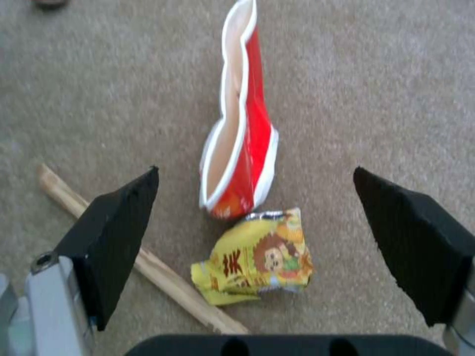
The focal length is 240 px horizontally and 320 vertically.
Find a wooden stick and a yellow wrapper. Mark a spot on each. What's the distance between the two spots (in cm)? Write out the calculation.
Wooden stick: at (156, 271), depth ≈ 21.6 cm
Yellow wrapper: at (261, 255), depth ≈ 21.7 cm
Gap across the image ≈ 9.6 cm
Depth gap = 21.7 − 21.6 = 0.1 cm
Distance = √(gap across the image² + depth gap²) = √(9.6² + 0.1²) = 9.6 cm
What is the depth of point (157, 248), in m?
0.237
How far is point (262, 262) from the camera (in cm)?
21.4
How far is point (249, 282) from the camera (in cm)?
20.7
